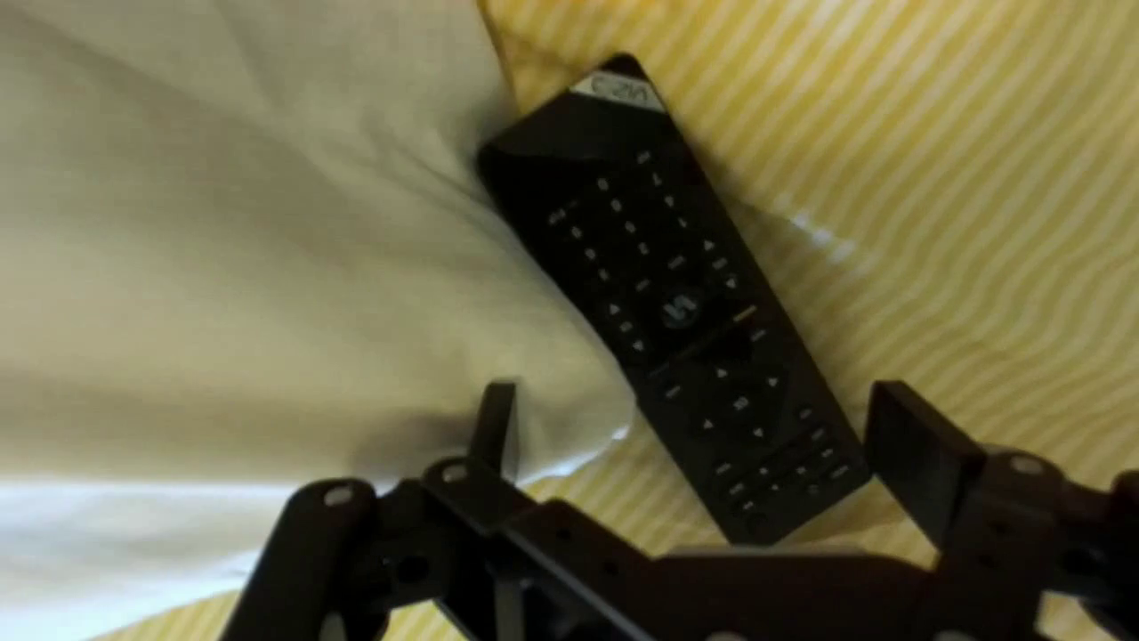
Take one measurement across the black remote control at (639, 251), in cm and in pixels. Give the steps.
Actual span ≈ 15.6 cm
Opposite edges: (548, 102), (805, 521)
Apparent span = sqrt((805 - 548)^2 + (521 - 102)^2) = 492 px
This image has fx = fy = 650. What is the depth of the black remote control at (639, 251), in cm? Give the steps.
Distance = focal length * actual span / apparent span = 650 * 15.6 / 492 = 20.6 cm
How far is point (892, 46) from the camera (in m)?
0.19
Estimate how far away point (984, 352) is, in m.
0.21
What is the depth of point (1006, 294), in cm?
20.5
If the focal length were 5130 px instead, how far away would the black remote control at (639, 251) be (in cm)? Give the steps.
Distance = focal length * actual span / apparent span = 5130 * 15.6 / 492 = 162.7 cm
